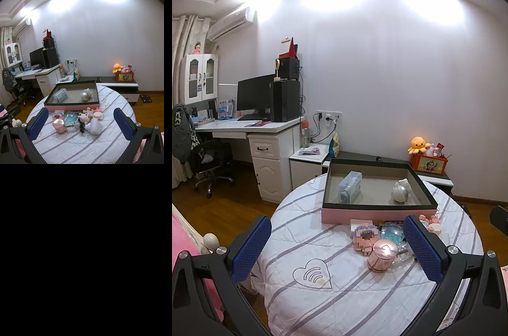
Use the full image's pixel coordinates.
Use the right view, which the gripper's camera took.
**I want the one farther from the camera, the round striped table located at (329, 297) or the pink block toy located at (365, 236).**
The pink block toy

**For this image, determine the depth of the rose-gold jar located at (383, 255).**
22.3 cm

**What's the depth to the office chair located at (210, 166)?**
129.2 cm

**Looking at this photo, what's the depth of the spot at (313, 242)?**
29.2 cm

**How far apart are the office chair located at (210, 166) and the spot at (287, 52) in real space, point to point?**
137.4 cm

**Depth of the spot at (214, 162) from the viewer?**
132.9 cm

